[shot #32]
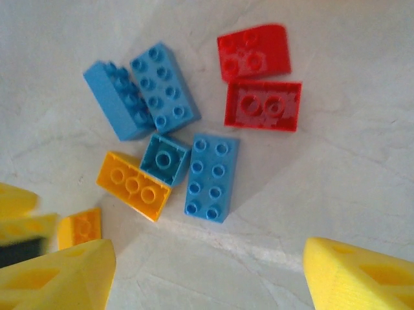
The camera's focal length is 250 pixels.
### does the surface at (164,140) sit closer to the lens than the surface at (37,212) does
yes

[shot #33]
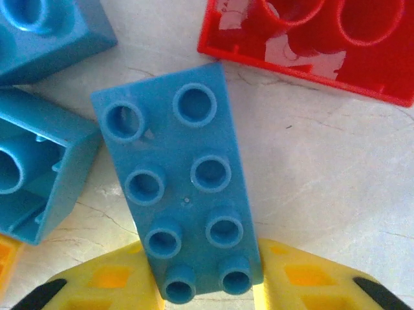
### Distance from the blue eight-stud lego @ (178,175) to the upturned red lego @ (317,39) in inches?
1.8 inches

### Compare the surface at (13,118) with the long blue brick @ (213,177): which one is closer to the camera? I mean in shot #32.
the long blue brick @ (213,177)

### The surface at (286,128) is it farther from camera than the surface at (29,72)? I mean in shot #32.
no

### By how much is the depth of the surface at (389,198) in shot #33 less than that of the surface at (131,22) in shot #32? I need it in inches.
5.2 inches

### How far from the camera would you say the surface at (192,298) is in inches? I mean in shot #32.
8.8 inches

